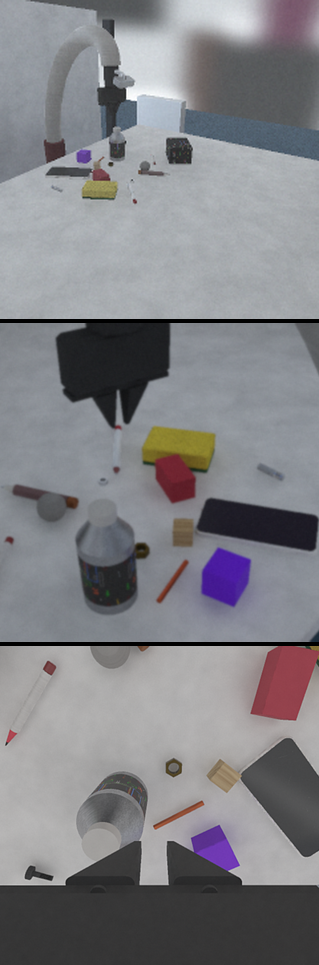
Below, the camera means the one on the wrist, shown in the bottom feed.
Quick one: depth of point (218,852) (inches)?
12.2
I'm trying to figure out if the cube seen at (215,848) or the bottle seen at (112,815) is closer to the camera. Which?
bottle
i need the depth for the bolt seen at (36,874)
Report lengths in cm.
35.7
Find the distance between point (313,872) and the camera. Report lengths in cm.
36.7
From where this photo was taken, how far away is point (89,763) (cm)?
31.8
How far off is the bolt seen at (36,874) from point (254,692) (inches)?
14.1
